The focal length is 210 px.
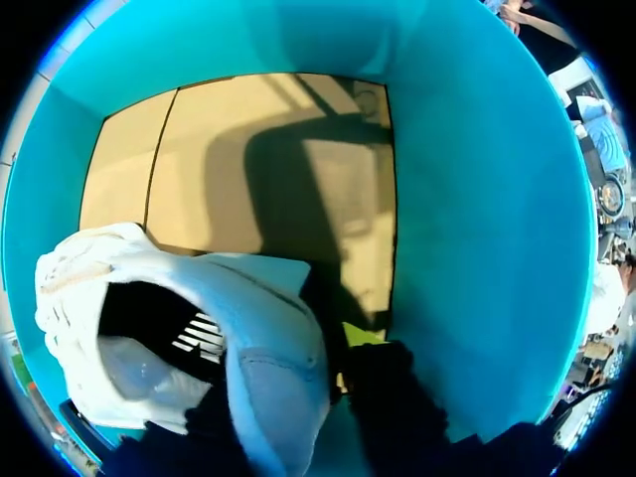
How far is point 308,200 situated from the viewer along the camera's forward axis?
0.485 ft

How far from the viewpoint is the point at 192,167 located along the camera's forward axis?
14.3cm

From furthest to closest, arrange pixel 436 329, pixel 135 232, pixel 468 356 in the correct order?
pixel 135 232 > pixel 436 329 > pixel 468 356

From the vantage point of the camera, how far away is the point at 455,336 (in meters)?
0.075

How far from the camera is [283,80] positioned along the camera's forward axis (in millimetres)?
149

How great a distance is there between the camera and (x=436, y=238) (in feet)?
0.329

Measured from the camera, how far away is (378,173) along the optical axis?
152 millimetres

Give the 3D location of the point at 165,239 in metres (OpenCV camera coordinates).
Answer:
(-0.123, -0.003, 0.140)

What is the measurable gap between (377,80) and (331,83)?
0.045m

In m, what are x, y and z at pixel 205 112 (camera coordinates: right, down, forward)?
(-0.101, -0.119, 0.144)

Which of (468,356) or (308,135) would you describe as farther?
(308,135)

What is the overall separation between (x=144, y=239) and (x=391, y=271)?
0.644 ft

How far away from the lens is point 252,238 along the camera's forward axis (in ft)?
0.476

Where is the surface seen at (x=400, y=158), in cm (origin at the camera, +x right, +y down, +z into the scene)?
(6.5, -6.5, 14.3)

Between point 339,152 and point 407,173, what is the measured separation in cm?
5.4

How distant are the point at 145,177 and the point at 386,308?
239 millimetres

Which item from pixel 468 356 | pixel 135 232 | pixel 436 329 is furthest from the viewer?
pixel 135 232

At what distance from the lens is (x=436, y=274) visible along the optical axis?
0.323ft

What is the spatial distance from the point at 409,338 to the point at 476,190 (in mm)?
99

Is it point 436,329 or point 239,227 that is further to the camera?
point 239,227

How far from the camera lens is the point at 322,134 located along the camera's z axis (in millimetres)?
150

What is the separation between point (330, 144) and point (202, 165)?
10.4 cm
